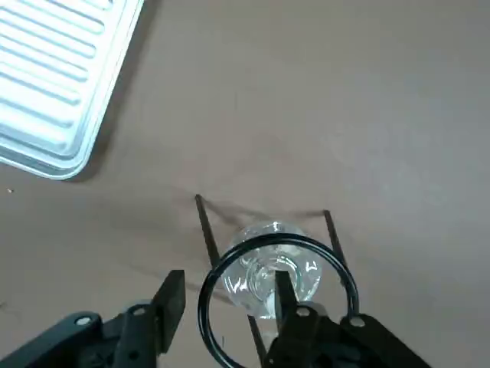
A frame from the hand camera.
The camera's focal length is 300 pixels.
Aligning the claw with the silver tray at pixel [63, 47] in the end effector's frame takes 14.2 cm to the left and 15.3 cm up.
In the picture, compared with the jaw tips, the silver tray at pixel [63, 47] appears higher.
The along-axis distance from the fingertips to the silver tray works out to 10.1 cm.
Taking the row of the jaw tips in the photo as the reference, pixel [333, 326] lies below it.
